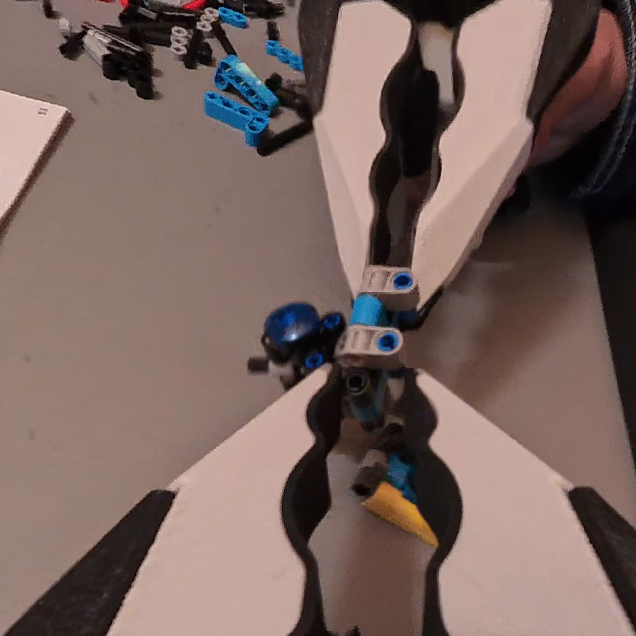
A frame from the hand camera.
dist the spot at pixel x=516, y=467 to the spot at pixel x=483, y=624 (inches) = 1.3
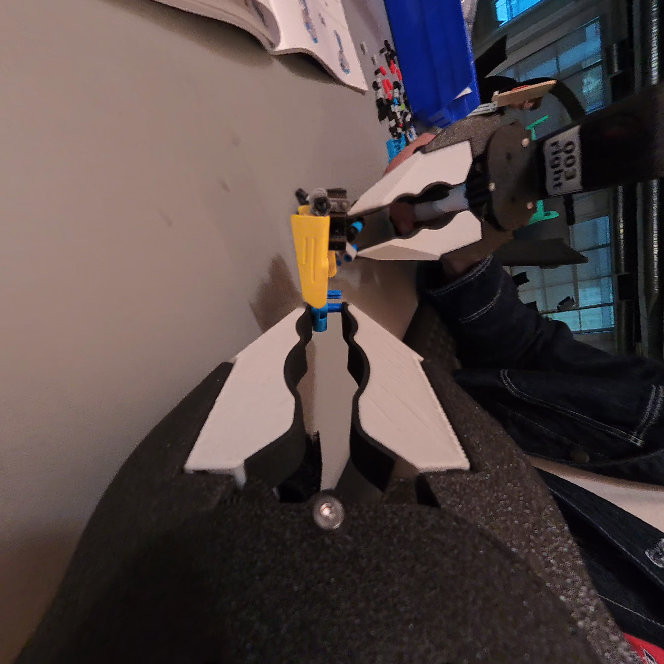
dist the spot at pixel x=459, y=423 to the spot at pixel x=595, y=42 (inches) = 290.1
